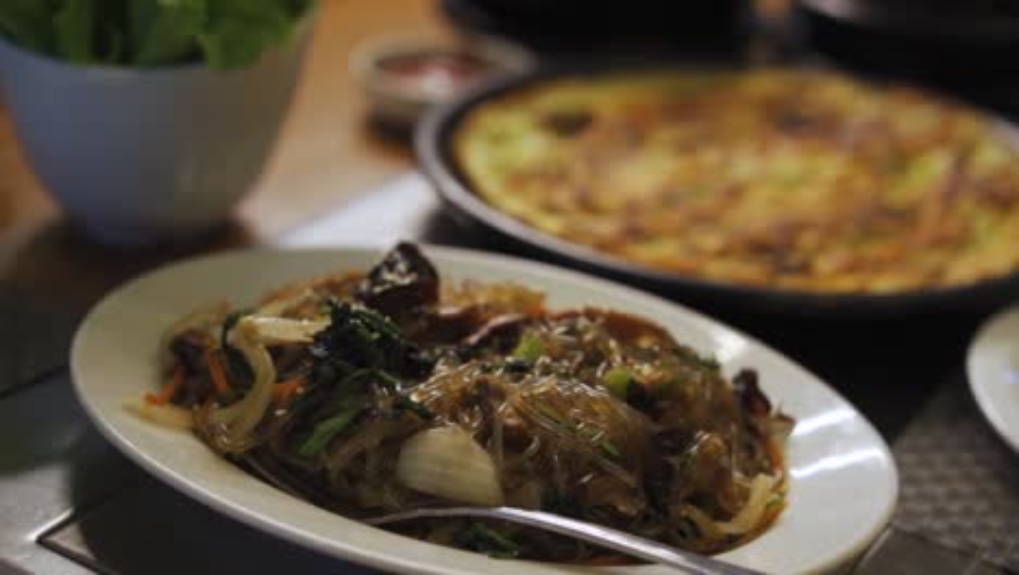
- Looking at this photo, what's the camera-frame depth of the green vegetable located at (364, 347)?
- Roughly 68.9 centimetres.
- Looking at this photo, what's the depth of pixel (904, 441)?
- Roughly 79.9 centimetres.
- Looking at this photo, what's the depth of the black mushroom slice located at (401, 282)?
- Roughly 73.0 centimetres.
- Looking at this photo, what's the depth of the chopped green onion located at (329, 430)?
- Roughly 67.1 centimetres.
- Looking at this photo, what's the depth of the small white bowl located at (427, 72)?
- Roughly 115.6 centimetres.
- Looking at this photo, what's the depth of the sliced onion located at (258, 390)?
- Roughly 68.4 centimetres.
